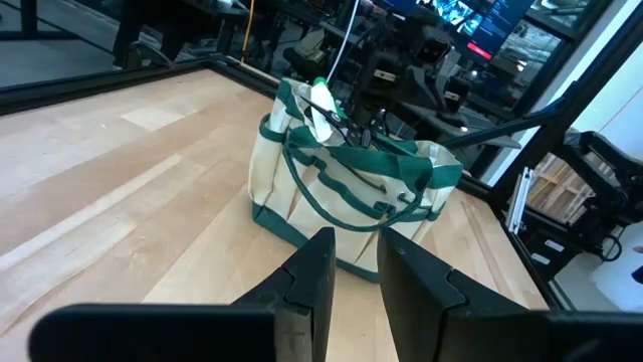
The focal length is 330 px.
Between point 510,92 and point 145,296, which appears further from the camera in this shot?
point 510,92

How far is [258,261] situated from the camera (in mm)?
313

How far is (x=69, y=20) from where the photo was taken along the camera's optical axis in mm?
2836

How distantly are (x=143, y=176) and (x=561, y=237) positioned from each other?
0.863 meters

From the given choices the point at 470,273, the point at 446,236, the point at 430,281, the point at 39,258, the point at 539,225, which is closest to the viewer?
the point at 430,281

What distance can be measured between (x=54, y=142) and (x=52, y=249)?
0.497 ft

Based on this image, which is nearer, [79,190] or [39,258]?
[39,258]

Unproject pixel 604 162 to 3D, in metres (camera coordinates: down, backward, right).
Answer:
(-0.050, -0.734, 0.638)

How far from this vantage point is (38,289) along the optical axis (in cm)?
21.2

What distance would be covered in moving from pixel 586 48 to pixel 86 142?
391.3 cm

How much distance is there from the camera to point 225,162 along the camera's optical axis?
43.5 cm

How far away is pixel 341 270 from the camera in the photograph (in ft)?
1.156

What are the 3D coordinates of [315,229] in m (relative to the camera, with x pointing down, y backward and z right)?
(0.046, -0.332, -0.009)

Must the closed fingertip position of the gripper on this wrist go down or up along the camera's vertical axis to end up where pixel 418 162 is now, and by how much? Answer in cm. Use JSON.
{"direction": "up", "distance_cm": 3.7}

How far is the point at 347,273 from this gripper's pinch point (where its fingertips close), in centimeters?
25.6

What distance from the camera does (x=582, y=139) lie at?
725mm

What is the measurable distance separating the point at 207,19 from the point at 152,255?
234.1cm

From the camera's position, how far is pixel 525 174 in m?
0.704

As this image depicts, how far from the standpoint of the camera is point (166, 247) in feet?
0.924

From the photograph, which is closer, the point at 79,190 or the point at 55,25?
the point at 79,190

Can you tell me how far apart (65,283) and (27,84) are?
27.7cm

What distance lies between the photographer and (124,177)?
0.330 meters

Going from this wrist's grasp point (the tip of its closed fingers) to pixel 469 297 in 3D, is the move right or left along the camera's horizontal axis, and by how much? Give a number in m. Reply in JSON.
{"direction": "right", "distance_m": 0.018}

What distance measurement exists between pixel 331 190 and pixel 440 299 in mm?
246

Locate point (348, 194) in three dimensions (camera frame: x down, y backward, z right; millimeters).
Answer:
(10, -302, 22)

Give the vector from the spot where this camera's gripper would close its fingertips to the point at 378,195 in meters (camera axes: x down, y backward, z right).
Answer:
(-0.009, -0.184, 0.038)

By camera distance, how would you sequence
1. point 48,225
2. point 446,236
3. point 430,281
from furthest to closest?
point 446,236 > point 48,225 > point 430,281
